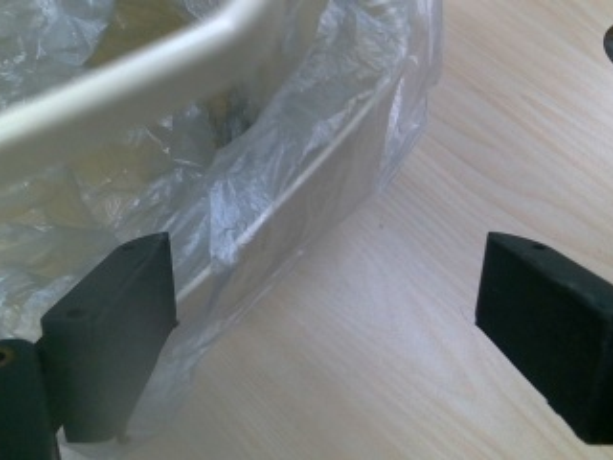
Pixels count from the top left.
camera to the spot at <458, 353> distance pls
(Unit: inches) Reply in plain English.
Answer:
That's 9.9 inches.
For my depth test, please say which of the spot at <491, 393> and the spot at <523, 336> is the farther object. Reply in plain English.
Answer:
It's the spot at <491, 393>.
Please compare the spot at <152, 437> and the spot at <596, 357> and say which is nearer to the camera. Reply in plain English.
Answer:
The spot at <596, 357> is closest.
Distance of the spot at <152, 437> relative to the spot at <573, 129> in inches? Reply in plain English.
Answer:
About 13.3 inches.
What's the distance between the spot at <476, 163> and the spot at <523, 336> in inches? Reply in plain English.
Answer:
8.7 inches
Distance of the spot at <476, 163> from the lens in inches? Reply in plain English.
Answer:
I'd estimate 11.3 inches.
